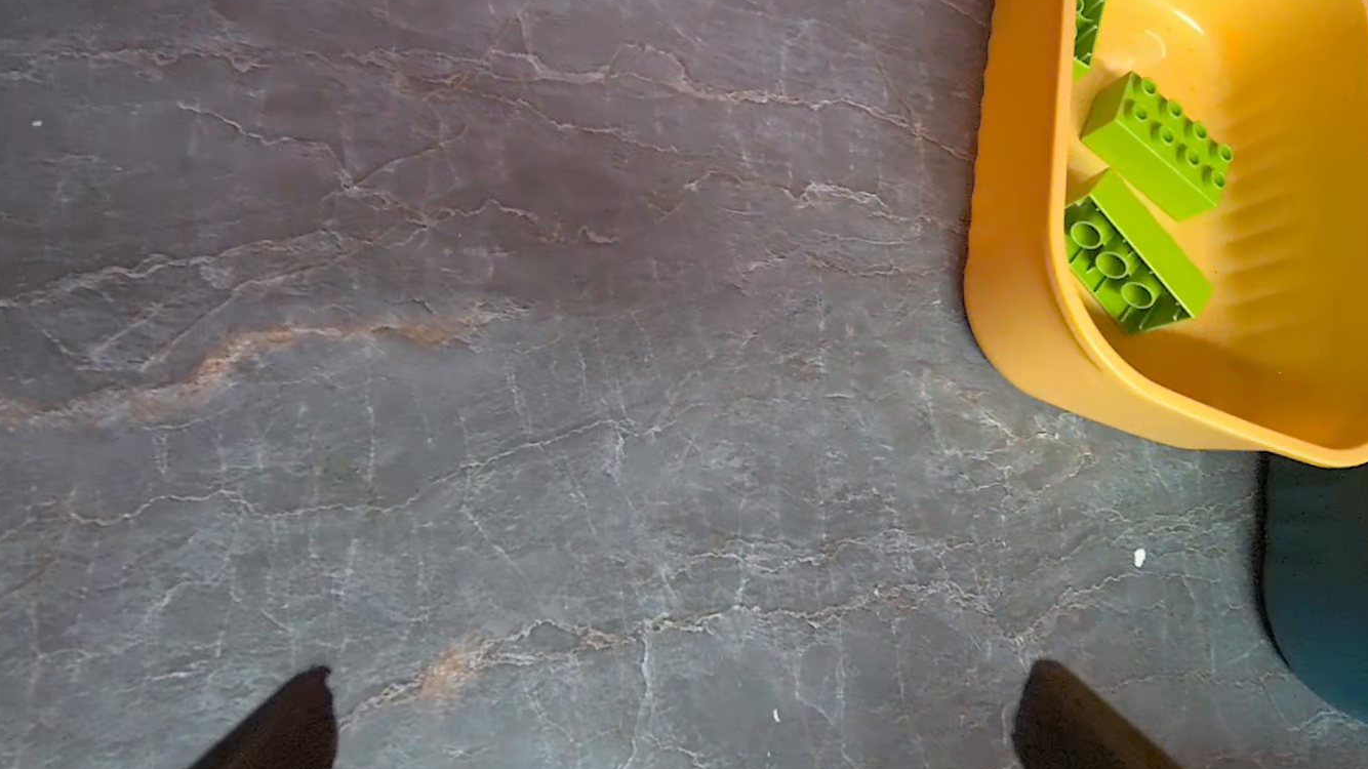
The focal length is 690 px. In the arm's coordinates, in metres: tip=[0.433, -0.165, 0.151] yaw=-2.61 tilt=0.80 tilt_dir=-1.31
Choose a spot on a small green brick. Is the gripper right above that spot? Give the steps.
Small green brick: pixel (1139, 132)
Where the gripper would land: (554, 610)
Offset right in the picture ≈ 0.251 m
Offset up in the picture ≈ 0.184 m
Picture right, in the arm's axes = (cos(yaw), sin(yaw)) = (cos(-2.61), sin(-2.61)) = (-0.862, -0.507)
Picture up, in the arm's axes = (-sin(yaw), cos(yaw)) = (0.507, -0.862)
Move = offset right × picture right + offset up × picture up = 0.251 × (-0.862, -0.507) + 0.184 × (0.507, -0.862) = (-0.123, -0.286) m
Target = tip + move = (0.433, -0.165) + (-0.123, -0.286) = (0.310, -0.451) m
Distance to move = √((-0.123)² + (-0.286)²) = 0.311 m
Lined up (within 0.02 m)? 0.311 ≥ 0.02, so no
